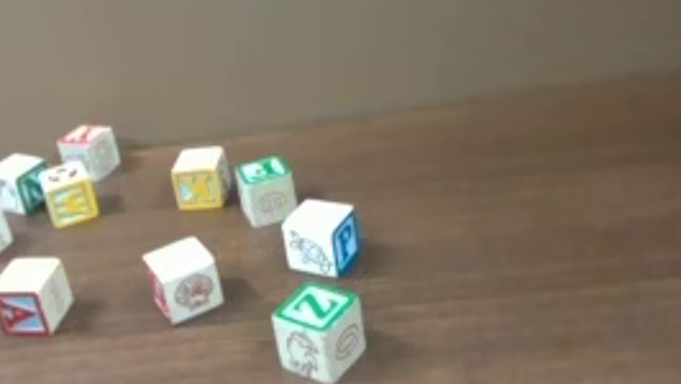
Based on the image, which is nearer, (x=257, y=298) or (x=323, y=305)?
(x=323, y=305)

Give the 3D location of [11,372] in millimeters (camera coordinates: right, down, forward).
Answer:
(-166, 91, 412)

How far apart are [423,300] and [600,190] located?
14.4 cm

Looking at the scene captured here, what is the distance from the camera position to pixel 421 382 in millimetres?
375

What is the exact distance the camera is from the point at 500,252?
1.498 feet

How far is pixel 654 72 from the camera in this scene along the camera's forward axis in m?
0.636

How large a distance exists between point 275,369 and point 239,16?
293mm

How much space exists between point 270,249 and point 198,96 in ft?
0.603

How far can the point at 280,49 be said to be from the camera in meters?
0.607

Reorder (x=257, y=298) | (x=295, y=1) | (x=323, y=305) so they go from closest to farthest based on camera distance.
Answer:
1. (x=323, y=305)
2. (x=257, y=298)
3. (x=295, y=1)

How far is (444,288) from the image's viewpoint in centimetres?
43.4

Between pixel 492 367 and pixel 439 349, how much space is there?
2.7 cm

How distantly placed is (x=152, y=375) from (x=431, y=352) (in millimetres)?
133

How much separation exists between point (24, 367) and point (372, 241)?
0.650ft

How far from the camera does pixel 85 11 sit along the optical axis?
22.88 inches

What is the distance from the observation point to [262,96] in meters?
0.624

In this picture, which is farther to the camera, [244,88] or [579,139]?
[244,88]

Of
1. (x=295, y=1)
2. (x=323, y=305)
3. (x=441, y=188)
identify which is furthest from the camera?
(x=295, y=1)

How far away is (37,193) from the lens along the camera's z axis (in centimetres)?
56.0

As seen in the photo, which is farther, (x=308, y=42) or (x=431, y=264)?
(x=308, y=42)

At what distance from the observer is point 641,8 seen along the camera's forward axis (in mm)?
614

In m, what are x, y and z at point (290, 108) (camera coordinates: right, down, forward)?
(-0.039, -0.064, 0.631)

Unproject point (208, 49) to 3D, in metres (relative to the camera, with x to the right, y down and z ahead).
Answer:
(-0.098, -0.105, 0.603)
